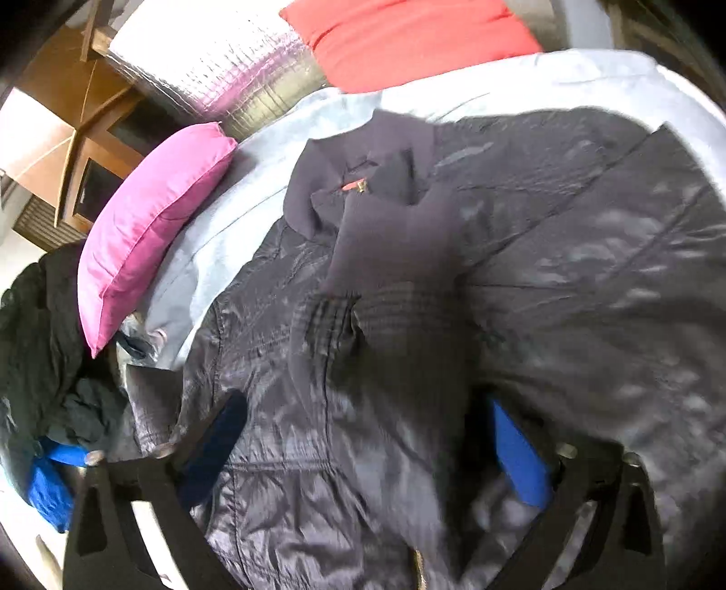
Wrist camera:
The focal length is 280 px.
true distance the spot at pixel (429, 101) to the spot at pixel (287, 141): 167 mm
camera-to-spot at pixel (264, 209) distance: 275 mm
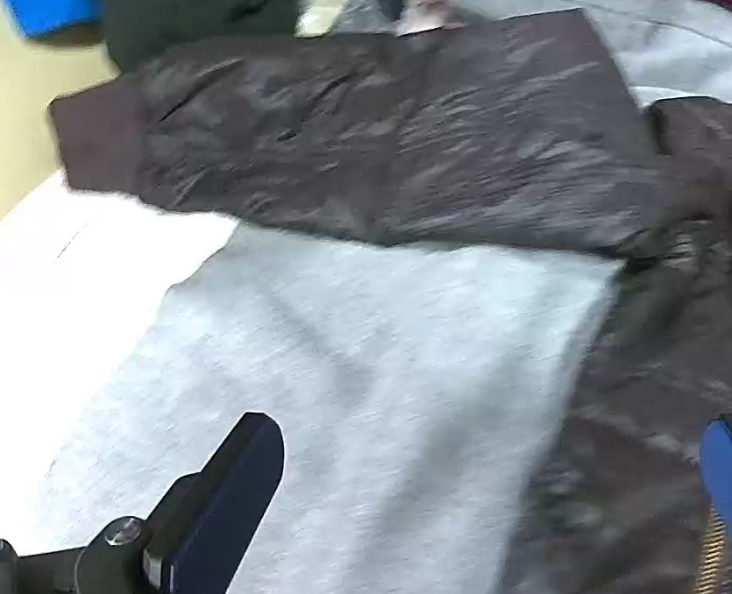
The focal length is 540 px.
true distance the spot at pixel (226, 89) to the spot at pixel (132, 274): 124 mm
camera-to-spot at pixel (132, 274) distance: 306 mm
